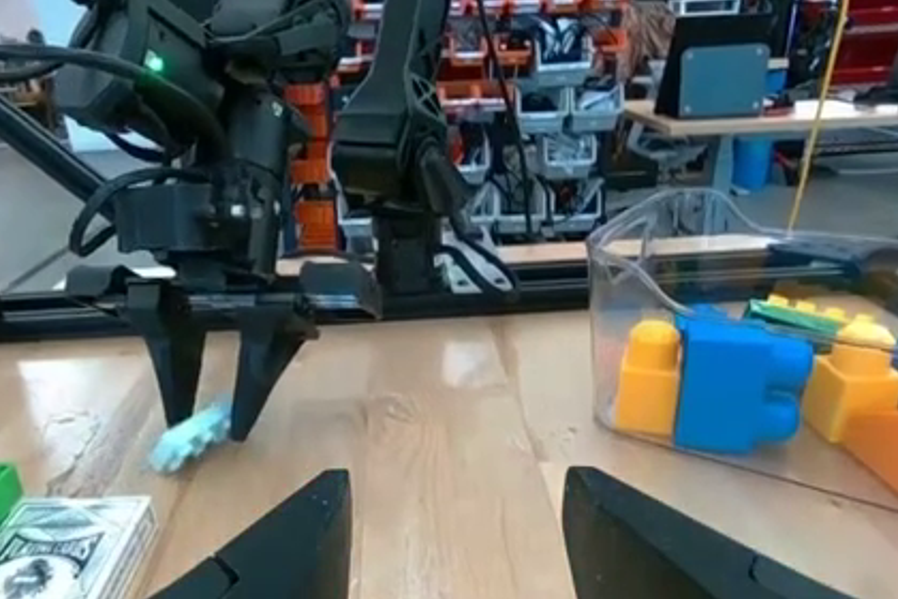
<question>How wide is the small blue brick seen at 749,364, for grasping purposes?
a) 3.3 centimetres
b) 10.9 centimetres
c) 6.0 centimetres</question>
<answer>c</answer>
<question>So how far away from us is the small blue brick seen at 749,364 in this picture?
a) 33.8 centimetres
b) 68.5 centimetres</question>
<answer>a</answer>
